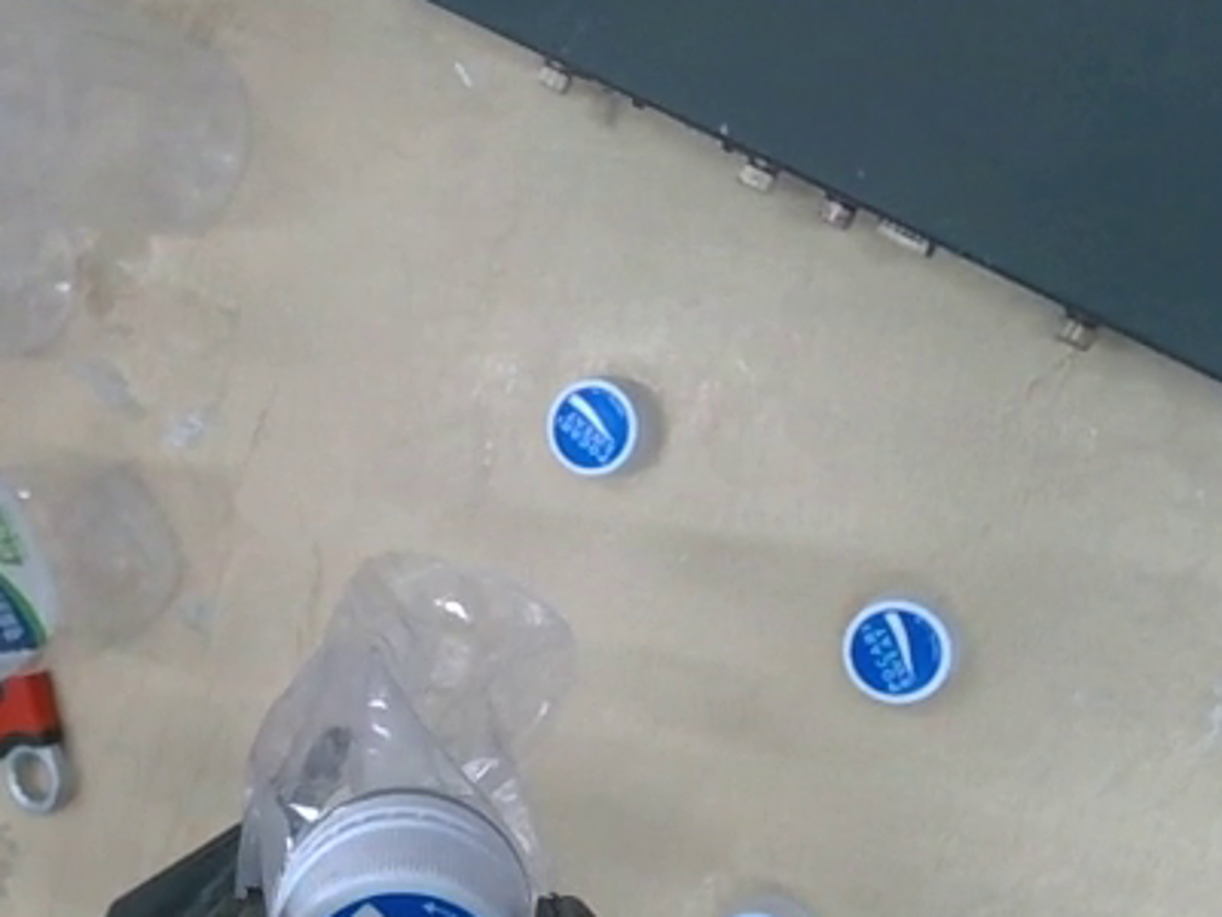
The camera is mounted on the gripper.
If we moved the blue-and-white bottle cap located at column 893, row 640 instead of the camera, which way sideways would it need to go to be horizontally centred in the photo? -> left
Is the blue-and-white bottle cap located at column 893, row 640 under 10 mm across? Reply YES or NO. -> NO
